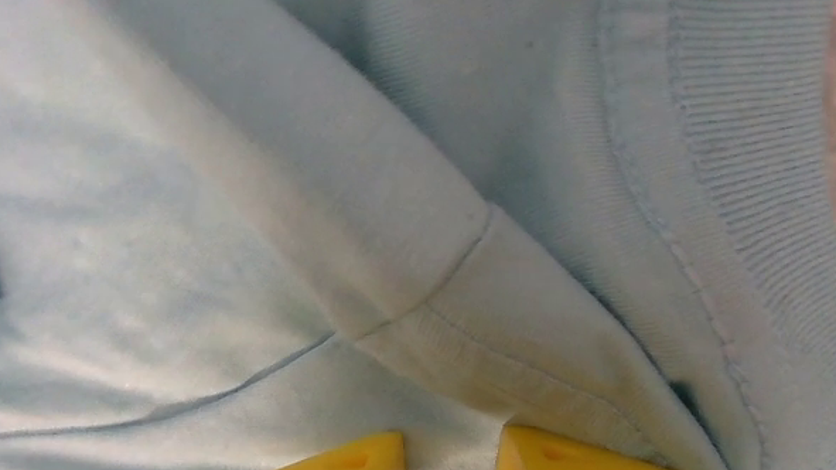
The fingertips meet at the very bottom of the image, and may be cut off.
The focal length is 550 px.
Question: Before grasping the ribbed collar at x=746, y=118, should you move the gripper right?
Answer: Yes

